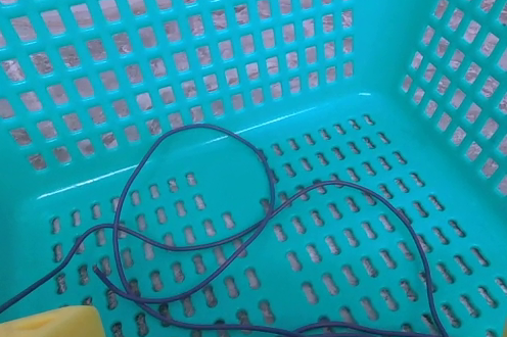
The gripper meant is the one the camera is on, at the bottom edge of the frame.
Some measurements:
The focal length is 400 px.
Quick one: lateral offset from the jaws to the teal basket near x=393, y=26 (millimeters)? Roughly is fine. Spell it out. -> Right by sixty millimetres
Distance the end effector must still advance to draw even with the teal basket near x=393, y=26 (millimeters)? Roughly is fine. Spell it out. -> Two hundred nine millimetres
